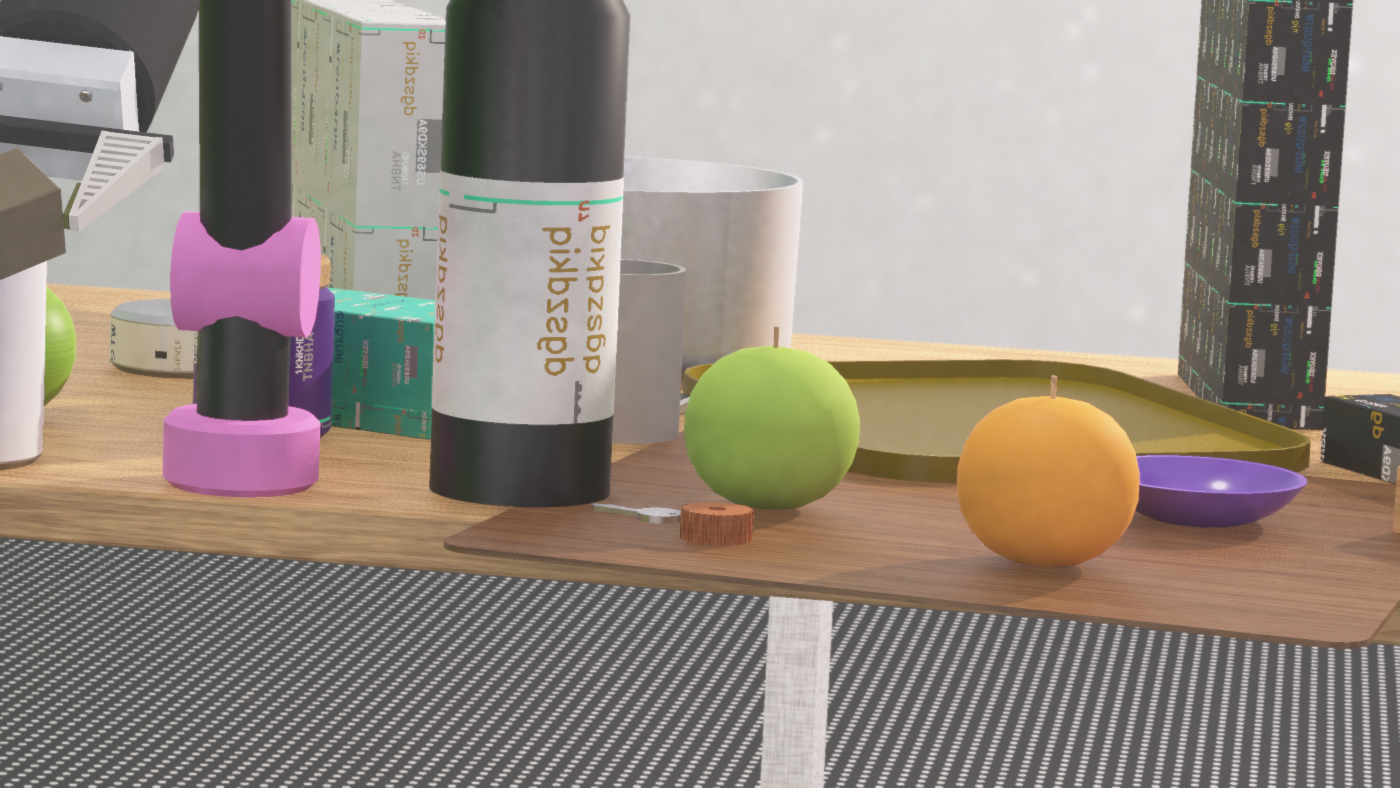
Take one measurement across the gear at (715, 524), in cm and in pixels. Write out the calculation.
Physical size ≈ 3.3 cm
Edges: (680, 524), (752, 524)
Size in pixels = 752 - 680 = 72 px
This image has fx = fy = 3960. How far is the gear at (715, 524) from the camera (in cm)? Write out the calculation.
Distance = focal length · physical size / size in pixels = 3960 · 3.3 / 72 = 181.5 cm
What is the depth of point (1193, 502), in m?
1.884
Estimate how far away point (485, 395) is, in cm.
187.6
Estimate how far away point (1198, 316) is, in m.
2.349
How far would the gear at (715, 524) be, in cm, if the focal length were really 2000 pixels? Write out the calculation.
Distance = focal length · physical size / size in pixels = 2000 · 3.3 / 72 = 91.7 cm
